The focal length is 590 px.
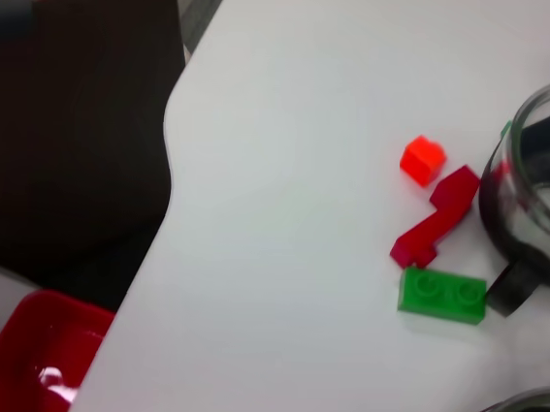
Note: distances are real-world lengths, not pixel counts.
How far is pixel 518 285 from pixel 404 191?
6.8 centimetres

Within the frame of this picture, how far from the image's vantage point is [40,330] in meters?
0.710

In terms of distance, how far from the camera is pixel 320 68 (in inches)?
11.34

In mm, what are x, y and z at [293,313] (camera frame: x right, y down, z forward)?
(7, 42, 229)

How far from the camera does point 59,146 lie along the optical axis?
710 millimetres

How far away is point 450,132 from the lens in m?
0.271

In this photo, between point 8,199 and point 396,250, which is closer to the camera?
point 396,250

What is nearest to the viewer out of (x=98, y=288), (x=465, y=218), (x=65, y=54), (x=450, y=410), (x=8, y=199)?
(x=450, y=410)

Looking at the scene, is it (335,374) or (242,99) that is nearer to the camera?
(335,374)

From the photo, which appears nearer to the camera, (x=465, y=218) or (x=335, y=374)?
(x=335, y=374)

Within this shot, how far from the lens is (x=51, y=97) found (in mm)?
646

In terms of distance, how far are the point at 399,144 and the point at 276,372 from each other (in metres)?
0.117

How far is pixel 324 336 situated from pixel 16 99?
514mm

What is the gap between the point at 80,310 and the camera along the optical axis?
66.6cm

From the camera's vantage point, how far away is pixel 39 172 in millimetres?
724

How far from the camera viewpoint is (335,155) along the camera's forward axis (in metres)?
0.265

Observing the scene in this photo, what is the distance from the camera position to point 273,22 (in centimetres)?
30.2

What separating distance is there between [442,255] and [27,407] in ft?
2.000

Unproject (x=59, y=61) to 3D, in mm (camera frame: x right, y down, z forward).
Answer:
(-223, -150, 620)

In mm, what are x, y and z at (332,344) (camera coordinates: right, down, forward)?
(22, 53, 224)

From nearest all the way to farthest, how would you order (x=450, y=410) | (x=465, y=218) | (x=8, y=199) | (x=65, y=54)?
(x=450, y=410) → (x=465, y=218) → (x=65, y=54) → (x=8, y=199)

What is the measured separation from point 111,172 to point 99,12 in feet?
0.812

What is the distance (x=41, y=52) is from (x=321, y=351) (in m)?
0.497
